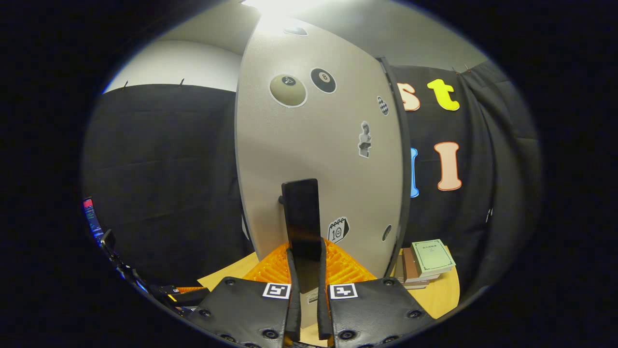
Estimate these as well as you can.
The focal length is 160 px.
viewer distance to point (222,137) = 0.848 m
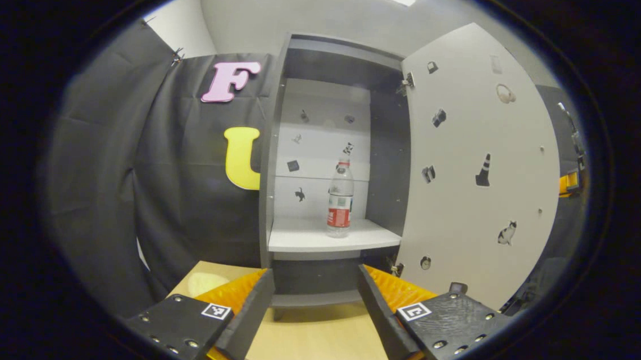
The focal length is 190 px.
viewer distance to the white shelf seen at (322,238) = 0.462 m
